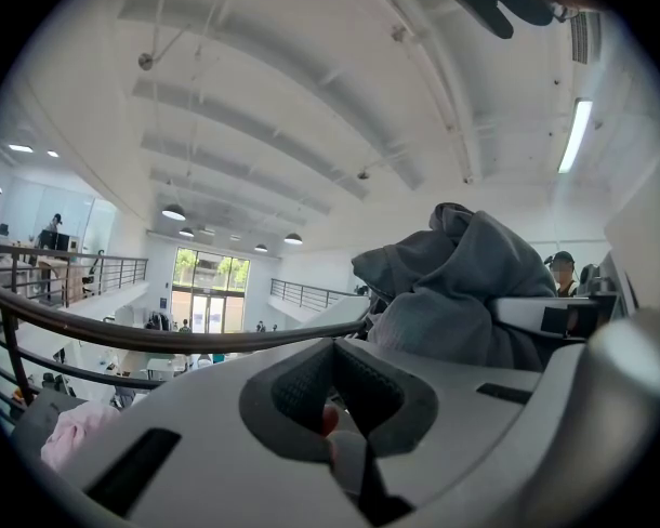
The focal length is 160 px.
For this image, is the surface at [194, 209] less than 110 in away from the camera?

No

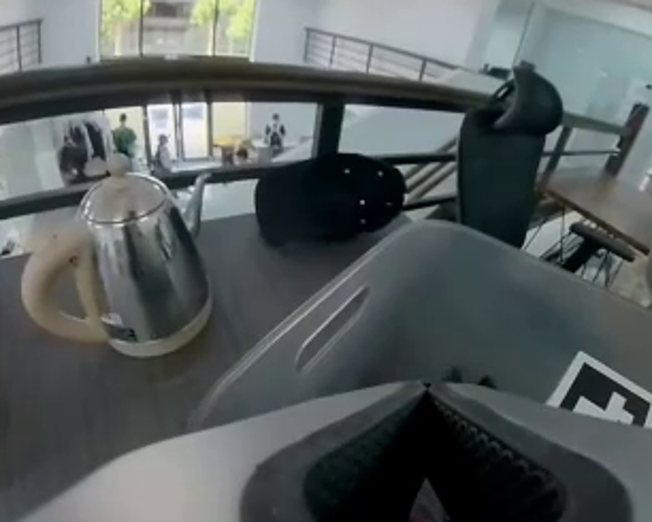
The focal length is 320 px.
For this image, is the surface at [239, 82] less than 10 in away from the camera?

No

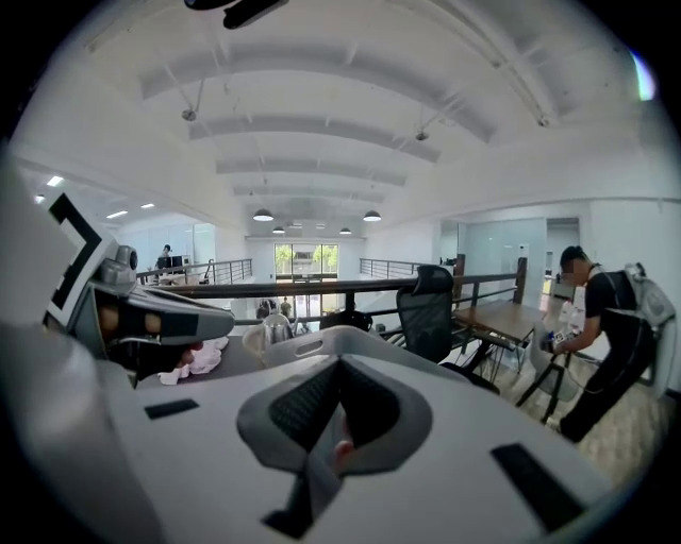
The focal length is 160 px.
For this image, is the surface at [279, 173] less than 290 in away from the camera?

Yes

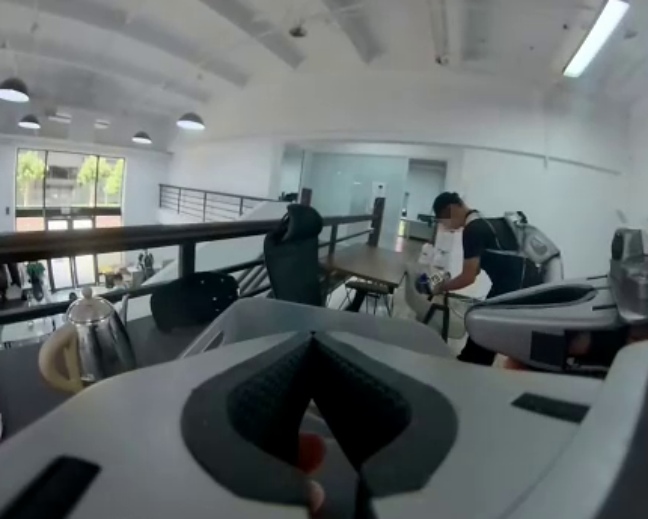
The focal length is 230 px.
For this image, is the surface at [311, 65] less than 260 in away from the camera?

Yes

